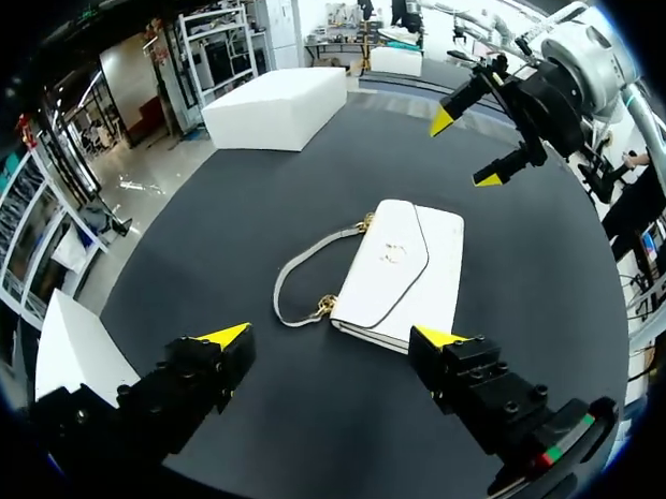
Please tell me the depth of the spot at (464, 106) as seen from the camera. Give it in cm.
That's 17.3 centimetres.
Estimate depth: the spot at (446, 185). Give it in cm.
The depth is 42.9 centimetres.
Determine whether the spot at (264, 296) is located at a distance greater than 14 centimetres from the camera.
yes
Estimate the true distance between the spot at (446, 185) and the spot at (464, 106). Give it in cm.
~27.7 centimetres
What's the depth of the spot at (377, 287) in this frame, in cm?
25.1 centimetres.
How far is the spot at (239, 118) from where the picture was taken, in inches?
Roughly 18.9 inches from the viewpoint.
